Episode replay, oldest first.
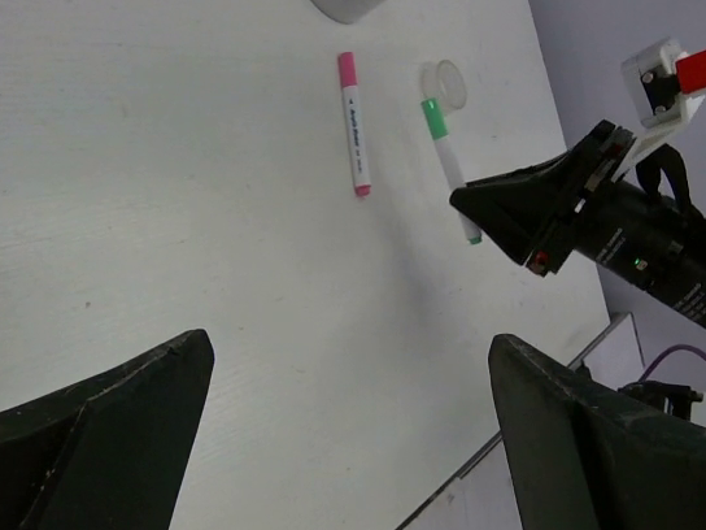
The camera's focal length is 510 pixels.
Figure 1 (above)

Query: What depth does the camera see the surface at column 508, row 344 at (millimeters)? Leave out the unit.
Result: 129
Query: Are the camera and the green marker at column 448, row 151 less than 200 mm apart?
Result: No.
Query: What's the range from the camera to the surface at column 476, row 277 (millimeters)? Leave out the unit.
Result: 531
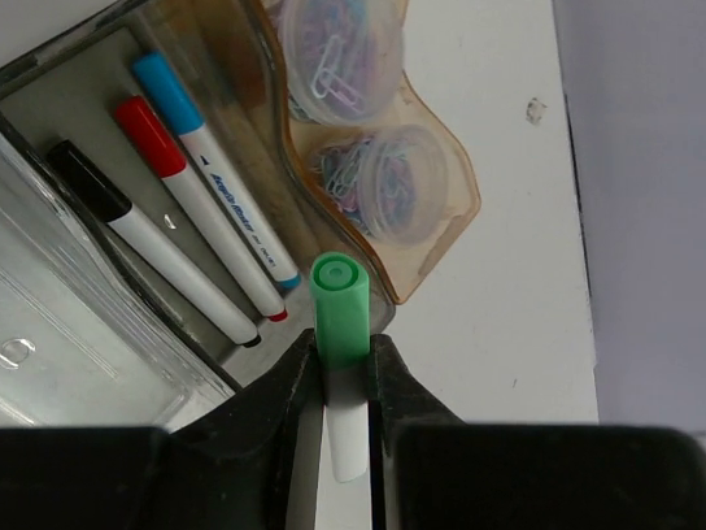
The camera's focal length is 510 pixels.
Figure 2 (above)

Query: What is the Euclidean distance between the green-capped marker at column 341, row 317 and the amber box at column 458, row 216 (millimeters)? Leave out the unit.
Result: 169
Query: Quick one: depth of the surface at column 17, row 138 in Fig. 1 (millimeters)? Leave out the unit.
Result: 271
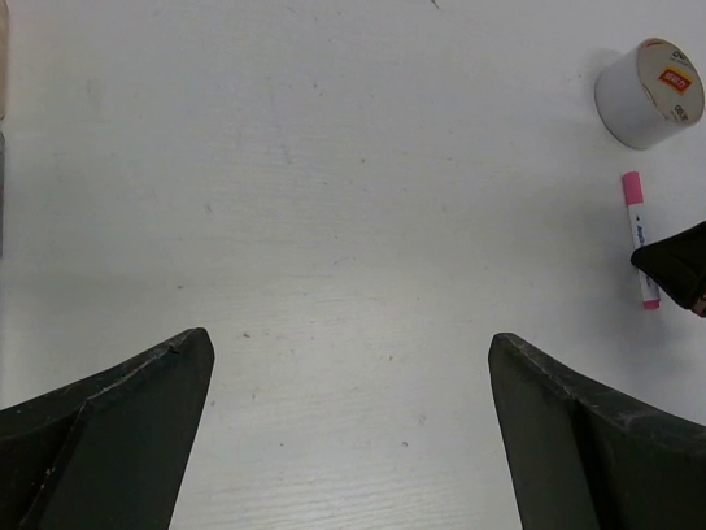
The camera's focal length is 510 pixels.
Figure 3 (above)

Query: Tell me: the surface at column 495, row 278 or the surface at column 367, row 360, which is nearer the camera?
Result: surface at column 367, row 360
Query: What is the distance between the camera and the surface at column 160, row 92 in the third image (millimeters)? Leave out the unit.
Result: 324
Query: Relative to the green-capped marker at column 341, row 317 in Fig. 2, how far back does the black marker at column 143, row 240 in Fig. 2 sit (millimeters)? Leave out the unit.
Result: 91
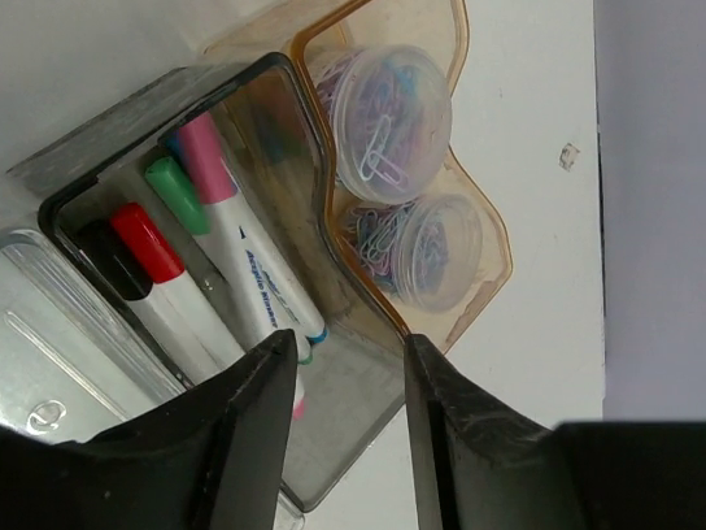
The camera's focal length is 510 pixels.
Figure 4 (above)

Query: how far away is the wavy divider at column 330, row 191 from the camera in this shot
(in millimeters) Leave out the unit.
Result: 186
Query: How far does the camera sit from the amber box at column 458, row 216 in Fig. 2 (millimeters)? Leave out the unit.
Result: 267
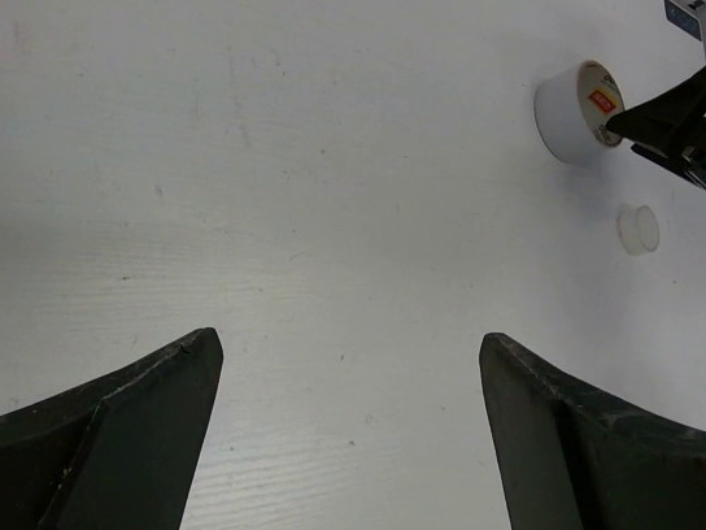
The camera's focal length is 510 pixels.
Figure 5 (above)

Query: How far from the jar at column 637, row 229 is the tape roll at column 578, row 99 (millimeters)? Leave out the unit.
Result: 190
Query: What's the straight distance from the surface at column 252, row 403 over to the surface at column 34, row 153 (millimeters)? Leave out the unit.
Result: 171
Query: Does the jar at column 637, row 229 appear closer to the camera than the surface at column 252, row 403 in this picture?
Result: No.
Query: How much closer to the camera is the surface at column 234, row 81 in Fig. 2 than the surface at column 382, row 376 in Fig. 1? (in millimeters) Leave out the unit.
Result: 222
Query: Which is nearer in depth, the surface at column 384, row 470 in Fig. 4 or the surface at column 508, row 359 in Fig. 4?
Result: surface at column 384, row 470 in Fig. 4
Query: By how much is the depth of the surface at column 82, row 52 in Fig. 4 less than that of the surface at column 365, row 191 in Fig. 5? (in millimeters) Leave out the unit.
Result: 193
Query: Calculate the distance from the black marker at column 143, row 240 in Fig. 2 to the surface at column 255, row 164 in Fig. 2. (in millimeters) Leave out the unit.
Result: 57
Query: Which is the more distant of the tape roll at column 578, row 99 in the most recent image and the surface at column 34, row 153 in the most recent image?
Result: tape roll at column 578, row 99 in the most recent image
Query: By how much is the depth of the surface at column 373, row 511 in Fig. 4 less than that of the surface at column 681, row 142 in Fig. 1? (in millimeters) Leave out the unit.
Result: 313
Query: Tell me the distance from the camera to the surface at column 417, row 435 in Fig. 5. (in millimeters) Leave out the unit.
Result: 354
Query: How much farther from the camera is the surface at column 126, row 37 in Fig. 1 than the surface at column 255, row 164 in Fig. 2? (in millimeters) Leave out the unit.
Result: 93
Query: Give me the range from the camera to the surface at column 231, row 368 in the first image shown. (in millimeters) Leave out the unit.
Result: 331
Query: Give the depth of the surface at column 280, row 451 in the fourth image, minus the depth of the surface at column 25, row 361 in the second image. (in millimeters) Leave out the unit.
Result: -70
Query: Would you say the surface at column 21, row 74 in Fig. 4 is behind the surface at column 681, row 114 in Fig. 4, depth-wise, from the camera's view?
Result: No.
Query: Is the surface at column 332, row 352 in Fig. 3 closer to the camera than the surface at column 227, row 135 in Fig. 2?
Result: No.
